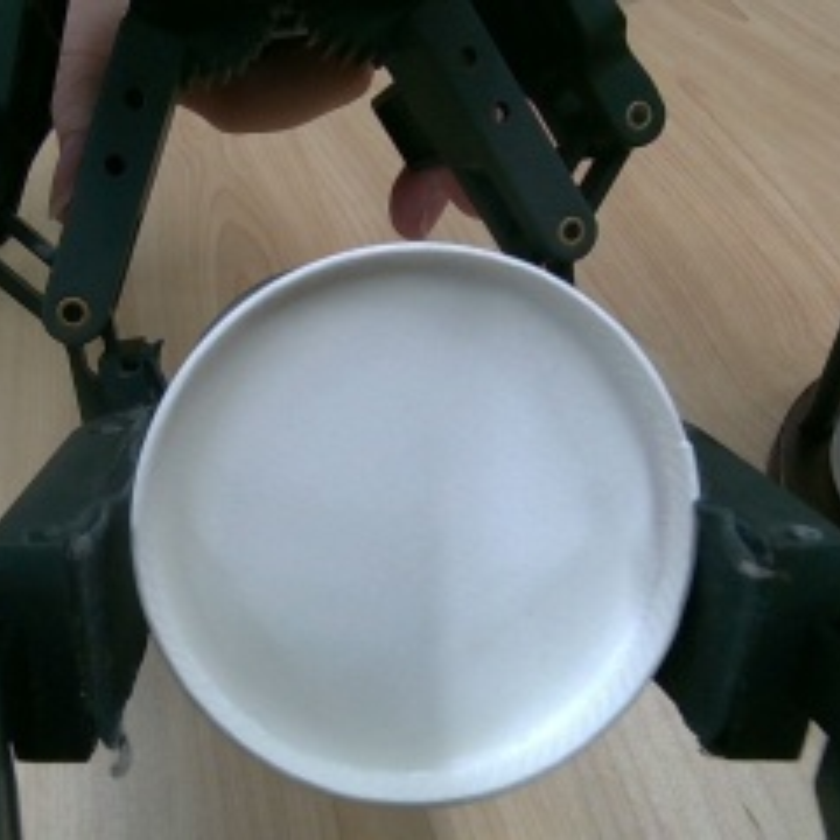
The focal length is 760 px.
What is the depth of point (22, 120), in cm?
11.8
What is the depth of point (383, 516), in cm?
7.8
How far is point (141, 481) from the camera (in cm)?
7.6
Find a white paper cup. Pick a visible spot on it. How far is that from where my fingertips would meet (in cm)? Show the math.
Where the fingertips would meet: at (377, 463), depth ≈ 11.2 cm
White paper cup: at (414, 488), depth ≈ 7.8 cm
Forward = object depth - fingertip depth = 7.8 - 11.2 = -3.4 cm
Right of the fingertips ≈ 0.1 cm
Down from the fingertips ≈ 0.1 cm
Straight-line distance = √(forward² + right² + down²) = √((-3.4)² + 0.1² + 0.1²) = 3.4 cm
